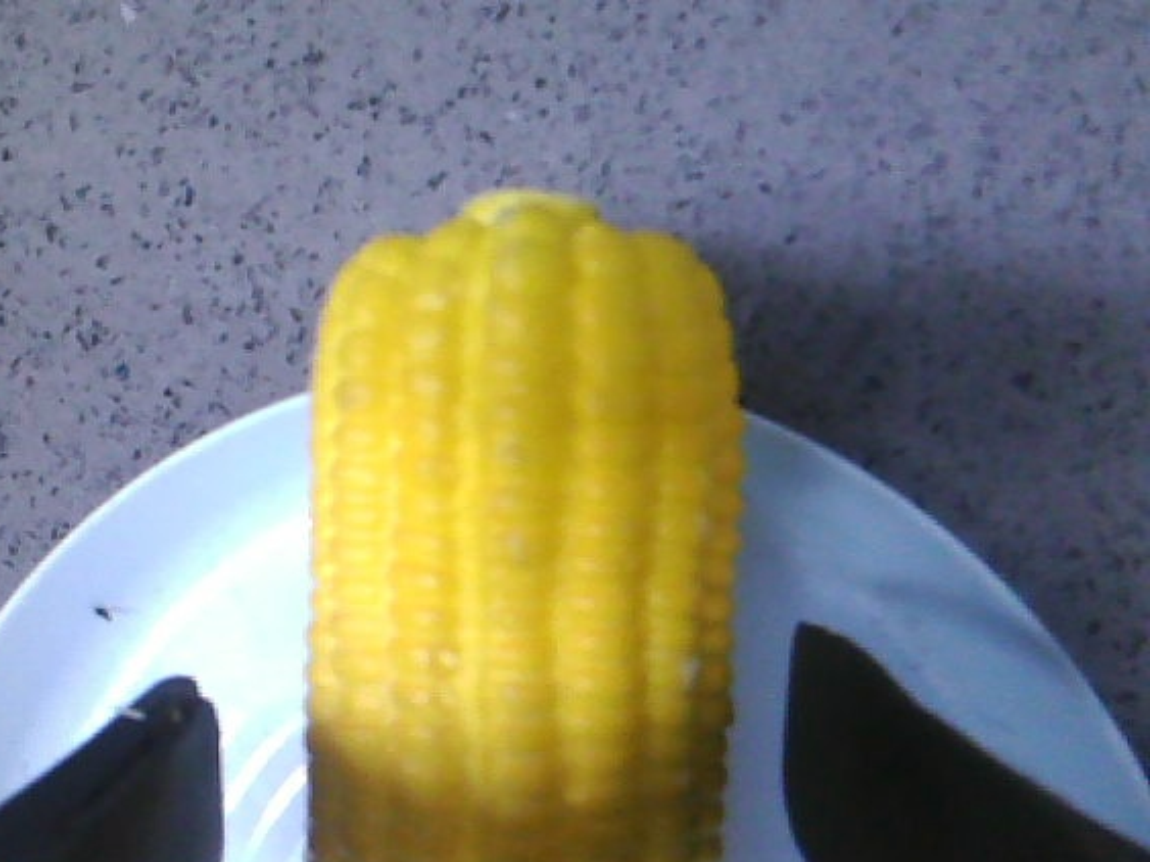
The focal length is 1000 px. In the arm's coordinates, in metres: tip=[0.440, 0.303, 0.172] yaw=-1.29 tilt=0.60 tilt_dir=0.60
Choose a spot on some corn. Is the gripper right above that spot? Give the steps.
Corn: at (528, 593)
Going straight down, the gripper lands at: (515, 742)
Offset right in the picture ≈ 0.005 m
Offset up in the picture ≈ 0.015 m
Picture right, in the arm's axes = (cos(yaw), sin(yaw)) = (cos(-1.29), sin(-1.29)) = (0.277, -0.961)
Picture up, in the arm's axes = (-sin(yaw), cos(yaw)) = (0.961, 0.277)
Move = offset right · picture right + offset up · picture up = 0.005 · (0.277, -0.961) + 0.015 · (0.961, 0.277) = (0.016, -0.001) m
Goal = tip + move = (0.440, 0.303) + (0.016, -0.001) = (0.456, 0.302) m
Distance to move = √(0.016² + (-0.001)²) = 0.016 m
Lined up (within 0.02 m)? 0.016 < 0.02, so yes
